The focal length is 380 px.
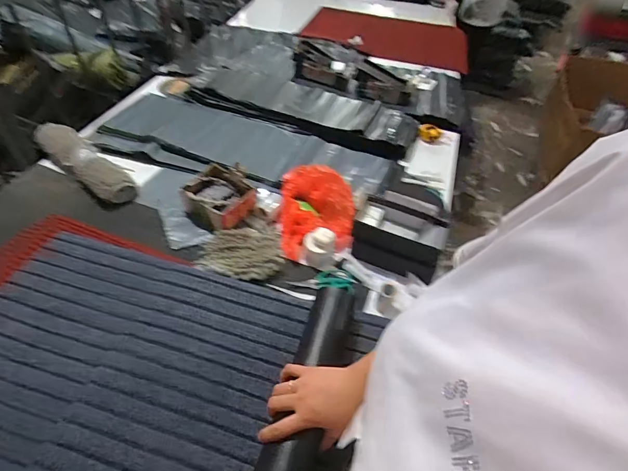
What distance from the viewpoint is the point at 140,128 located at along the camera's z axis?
1.21 metres

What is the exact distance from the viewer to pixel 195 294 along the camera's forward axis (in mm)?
767

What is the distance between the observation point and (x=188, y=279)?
31.13 inches

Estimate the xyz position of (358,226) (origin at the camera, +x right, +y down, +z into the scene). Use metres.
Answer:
(0.104, -0.020, 0.886)

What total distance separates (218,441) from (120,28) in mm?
1920

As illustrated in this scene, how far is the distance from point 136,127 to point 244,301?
2.556 ft

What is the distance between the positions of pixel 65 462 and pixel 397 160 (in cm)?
108.3

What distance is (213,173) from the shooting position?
1015 millimetres

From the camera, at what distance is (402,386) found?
11.53 inches

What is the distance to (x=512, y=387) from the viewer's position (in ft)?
0.72

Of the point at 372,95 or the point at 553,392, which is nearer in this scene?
the point at 553,392

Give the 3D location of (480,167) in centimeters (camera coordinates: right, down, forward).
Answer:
(108.6, -44.7, 248.4)

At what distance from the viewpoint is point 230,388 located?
2.124 ft

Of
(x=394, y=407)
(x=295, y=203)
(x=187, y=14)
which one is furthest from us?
(x=187, y=14)

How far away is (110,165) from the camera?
104.5 centimetres

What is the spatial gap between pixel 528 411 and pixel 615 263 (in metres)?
0.10

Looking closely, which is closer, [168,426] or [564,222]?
[564,222]

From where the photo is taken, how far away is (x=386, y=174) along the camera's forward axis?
1121 millimetres

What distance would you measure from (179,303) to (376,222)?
0.47 meters

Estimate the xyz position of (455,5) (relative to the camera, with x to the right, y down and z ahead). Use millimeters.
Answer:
(894, -1453, 2405)

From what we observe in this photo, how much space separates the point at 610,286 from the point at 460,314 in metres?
0.10

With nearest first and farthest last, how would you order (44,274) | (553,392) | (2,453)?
(553,392)
(2,453)
(44,274)

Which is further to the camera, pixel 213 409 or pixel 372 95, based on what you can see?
pixel 372 95
